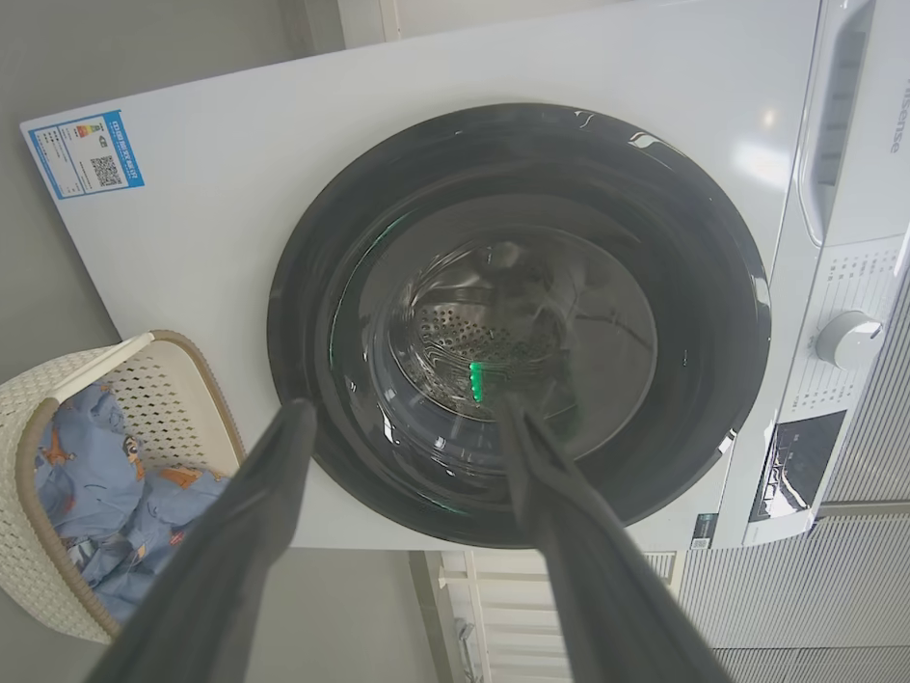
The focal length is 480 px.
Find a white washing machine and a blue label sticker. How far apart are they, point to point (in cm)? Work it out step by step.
White washing machine: at (571, 208), depth ≈ 41.3 cm
Blue label sticker: at (83, 146), depth ≈ 43.9 cm
Gap in the image plane ≈ 45.8 cm
Depth gap = 43.9 - 41.3 = 2.6 cm
Straight-line distance = sqrt(gap in the image plane^2 + depth gap^2) = sqrt(45.8^2 + 2.6^2) = 45.9 cm
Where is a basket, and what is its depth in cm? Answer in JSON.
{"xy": [155, 370], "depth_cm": 51.9}
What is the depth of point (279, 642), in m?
0.89
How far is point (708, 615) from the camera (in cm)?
209.6
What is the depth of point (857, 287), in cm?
42.4
